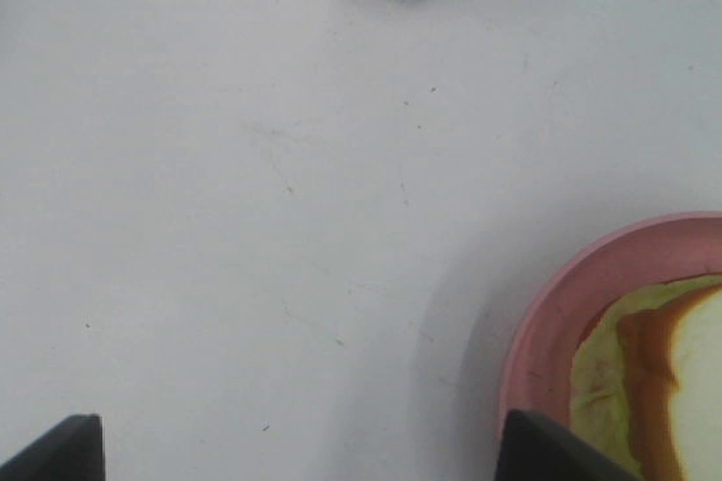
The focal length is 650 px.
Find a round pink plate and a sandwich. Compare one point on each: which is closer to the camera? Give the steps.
Round pink plate: at (545, 317), depth ≈ 31.1 cm
Sandwich: at (670, 381), depth ≈ 27.2 cm
Comparison: 27.2 < 31.1
Closer: sandwich
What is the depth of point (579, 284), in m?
0.31
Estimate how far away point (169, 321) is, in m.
0.32
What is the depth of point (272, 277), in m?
0.33
